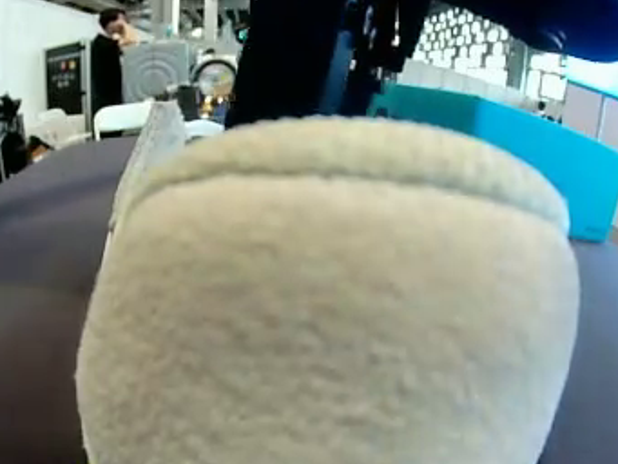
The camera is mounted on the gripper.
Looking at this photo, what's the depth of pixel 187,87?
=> 7.9 ft
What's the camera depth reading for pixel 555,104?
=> 16.3 ft
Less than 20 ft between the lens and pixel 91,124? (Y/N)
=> Y
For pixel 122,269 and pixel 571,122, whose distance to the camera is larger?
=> Pixel 571,122
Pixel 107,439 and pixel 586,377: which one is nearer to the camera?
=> Pixel 107,439
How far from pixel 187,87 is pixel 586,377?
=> 8.8 ft
